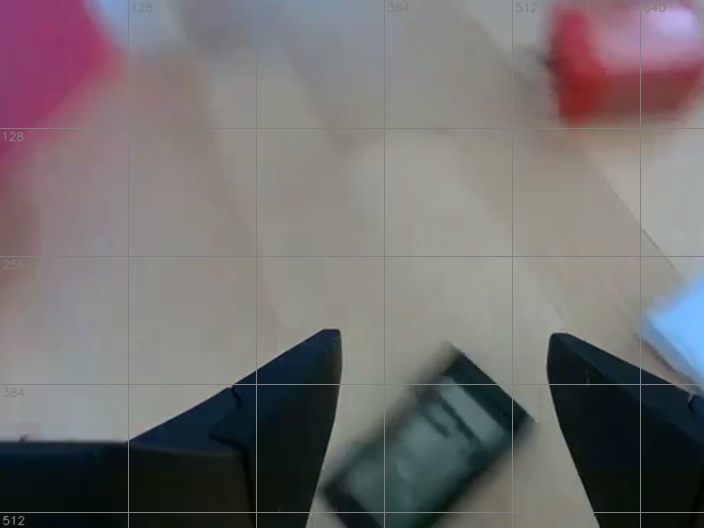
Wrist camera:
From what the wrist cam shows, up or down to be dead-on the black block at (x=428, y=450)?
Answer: Down
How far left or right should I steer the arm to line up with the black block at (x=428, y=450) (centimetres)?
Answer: Left by 0.1 cm
